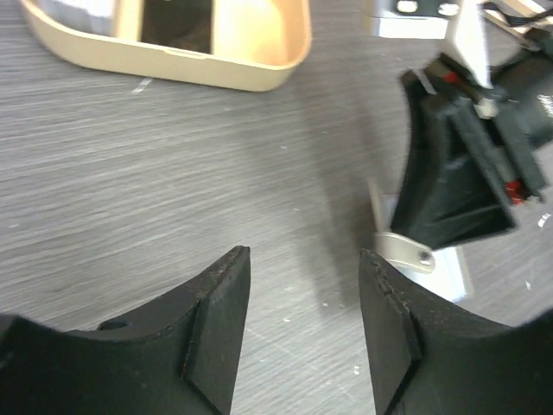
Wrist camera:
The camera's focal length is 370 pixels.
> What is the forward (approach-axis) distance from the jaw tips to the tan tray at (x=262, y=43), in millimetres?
Around 219 millimetres
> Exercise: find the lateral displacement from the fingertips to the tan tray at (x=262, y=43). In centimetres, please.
3.6 centimetres left
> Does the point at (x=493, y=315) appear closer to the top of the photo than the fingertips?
No
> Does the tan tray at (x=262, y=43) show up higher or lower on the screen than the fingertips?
Higher
